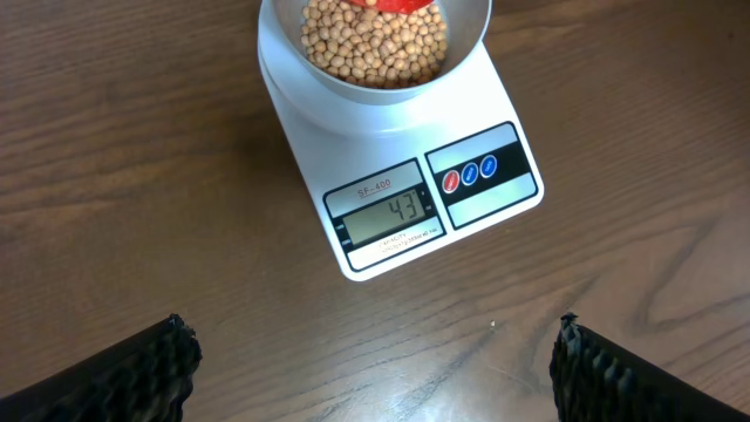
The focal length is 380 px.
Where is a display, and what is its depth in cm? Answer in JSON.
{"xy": [396, 211], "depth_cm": 25.1}
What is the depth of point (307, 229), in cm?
26.2
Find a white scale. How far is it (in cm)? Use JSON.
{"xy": [413, 188], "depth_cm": 25.3}
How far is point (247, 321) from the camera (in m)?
0.250
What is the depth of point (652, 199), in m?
0.289
